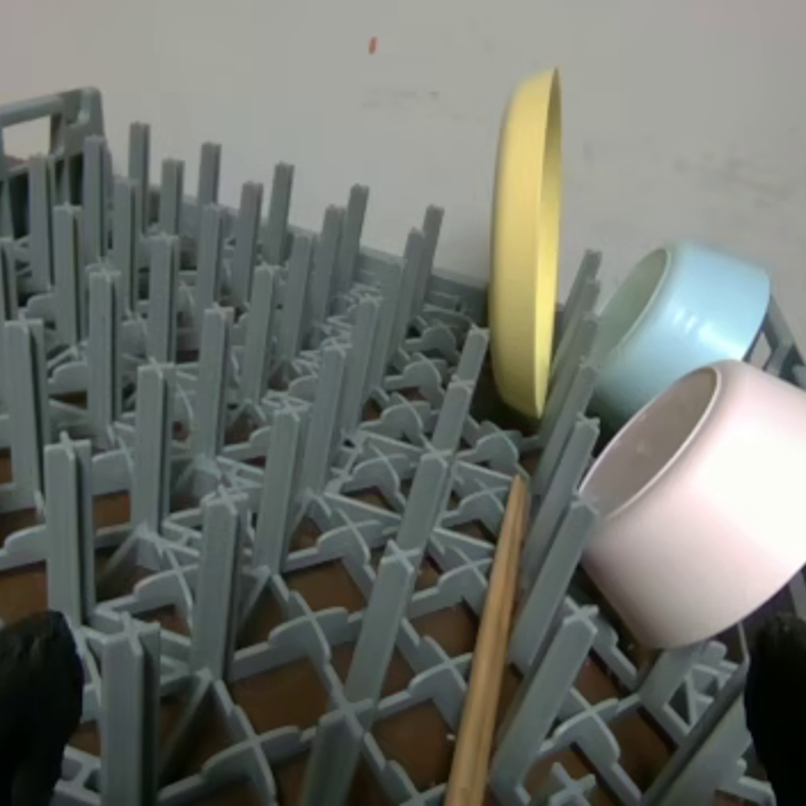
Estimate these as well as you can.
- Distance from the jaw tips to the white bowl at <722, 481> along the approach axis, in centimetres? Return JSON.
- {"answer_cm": 13.7}
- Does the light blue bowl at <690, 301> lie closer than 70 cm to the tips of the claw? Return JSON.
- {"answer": true}
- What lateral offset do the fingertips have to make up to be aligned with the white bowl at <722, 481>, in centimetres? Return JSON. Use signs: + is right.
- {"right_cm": 10.5}
